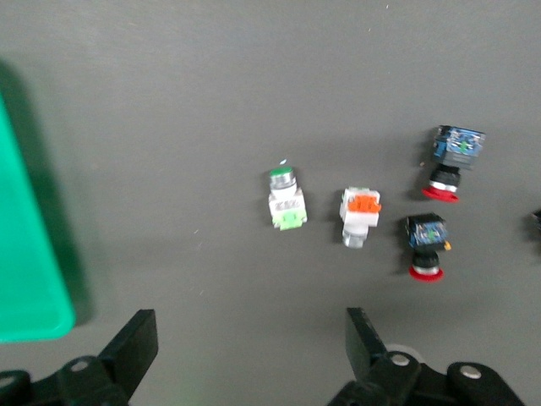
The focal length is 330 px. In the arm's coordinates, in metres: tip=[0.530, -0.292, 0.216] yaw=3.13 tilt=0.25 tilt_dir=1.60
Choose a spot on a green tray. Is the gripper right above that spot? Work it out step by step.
Green tray: at (36, 310)
Where the gripper would land: (261, 196)
Error right in the picture ~ -0.296 m
Error up in the picture ~ -0.148 m
Picture right, in the arm's axes = (cos(yaw), sin(yaw)) = (cos(3.13), sin(3.13)) = (-1.000, 0.012)
Picture up, in the arm's axes = (-sin(yaw), cos(yaw)) = (-0.012, -1.000)
Move = error right * picture right + error up * picture up = -0.296 * (-1.000, 0.012) + (-0.148) * (-0.012, -1.000) = (0.298, 0.144) m
Goal = tip + move = (0.530, -0.292) + (0.298, 0.144) = (0.828, -0.148) m
Distance to move = sqrt(0.298**2 + 0.144**2) = 0.331 m
Lined up (within 0.02 m)? 0.331 >= 0.02, so no
